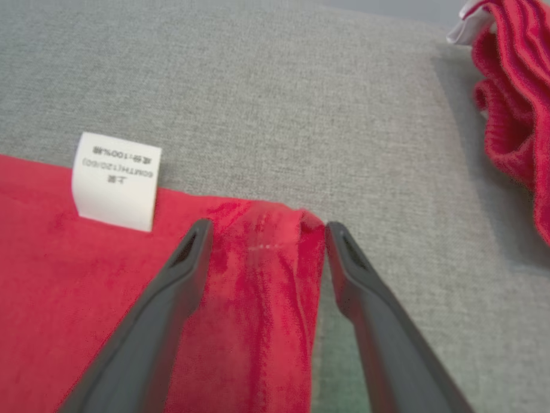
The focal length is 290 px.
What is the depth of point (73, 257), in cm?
9.6
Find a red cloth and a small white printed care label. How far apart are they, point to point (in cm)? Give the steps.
Red cloth: at (19, 277), depth ~ 9.1 cm
Small white printed care label: at (115, 171), depth ~ 9.7 cm
Offset across the image ~ 4.5 cm
Depth offset = 9.7 - 9.1 = 0.6 cm
Total distance = sqrt(offset across the image**2 + depth offset**2) = sqrt(4.5**2 + 0.6**2) = 4.5 cm
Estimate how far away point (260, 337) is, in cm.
9.1
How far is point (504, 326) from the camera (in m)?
0.103
